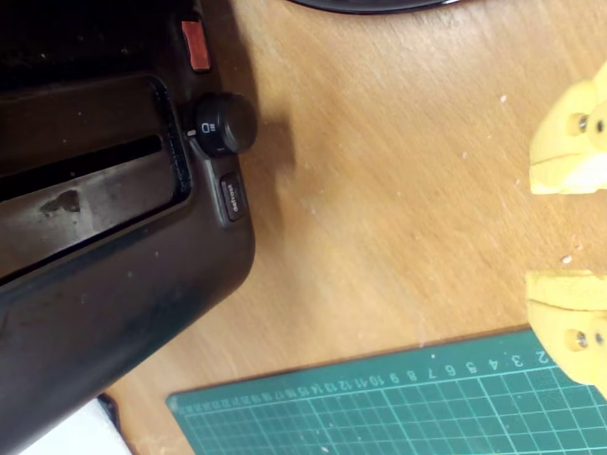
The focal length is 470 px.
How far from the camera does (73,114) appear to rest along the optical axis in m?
0.205

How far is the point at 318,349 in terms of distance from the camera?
1.248 feet

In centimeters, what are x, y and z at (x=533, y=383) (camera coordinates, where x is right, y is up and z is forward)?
(14.0, -9.6, 29.6)

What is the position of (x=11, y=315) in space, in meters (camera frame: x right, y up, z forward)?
(-0.116, -0.035, 0.181)

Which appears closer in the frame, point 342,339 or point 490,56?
point 490,56

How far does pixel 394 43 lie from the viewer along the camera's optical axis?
0.272 m

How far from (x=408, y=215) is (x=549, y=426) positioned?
0.517ft

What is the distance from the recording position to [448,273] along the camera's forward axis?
30.2 cm

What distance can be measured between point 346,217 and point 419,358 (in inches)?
4.34

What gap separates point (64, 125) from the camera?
0.202 meters

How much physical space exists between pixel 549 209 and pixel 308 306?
0.601 feet

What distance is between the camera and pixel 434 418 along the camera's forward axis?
0.341 meters

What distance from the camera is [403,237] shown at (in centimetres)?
30.9

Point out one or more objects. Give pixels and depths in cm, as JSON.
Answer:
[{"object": "toaster", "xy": [76, 303], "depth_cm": 20.5}, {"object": "green cutting mat", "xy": [423, 405], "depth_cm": 34.2}, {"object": "small black button", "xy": [231, 197], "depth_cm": 29.5}]

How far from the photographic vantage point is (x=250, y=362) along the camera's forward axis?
42.9 cm

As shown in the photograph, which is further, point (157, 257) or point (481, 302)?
point (481, 302)

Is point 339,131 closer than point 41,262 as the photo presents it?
No

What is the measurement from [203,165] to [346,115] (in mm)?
96
